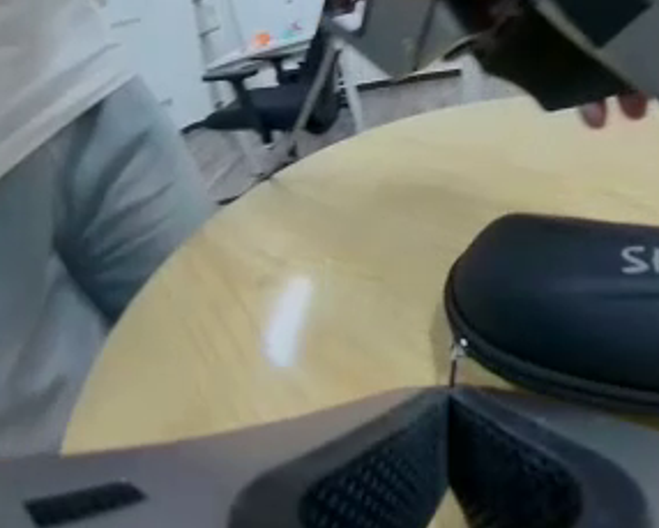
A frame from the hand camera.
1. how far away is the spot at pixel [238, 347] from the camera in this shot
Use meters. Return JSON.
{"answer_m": 0.187}
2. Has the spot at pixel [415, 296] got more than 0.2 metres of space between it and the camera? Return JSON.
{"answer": false}
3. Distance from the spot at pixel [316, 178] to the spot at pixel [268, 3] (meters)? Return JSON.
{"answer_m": 3.320}
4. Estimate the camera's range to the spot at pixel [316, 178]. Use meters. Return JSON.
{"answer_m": 0.313}
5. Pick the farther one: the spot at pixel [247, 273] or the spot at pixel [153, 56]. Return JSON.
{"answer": "spot at pixel [153, 56]"}
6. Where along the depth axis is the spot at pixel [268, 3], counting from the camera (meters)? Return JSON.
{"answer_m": 2.718}
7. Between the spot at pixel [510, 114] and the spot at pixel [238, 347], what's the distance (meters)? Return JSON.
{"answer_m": 0.333}
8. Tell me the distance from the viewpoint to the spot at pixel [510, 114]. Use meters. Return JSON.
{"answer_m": 0.312}
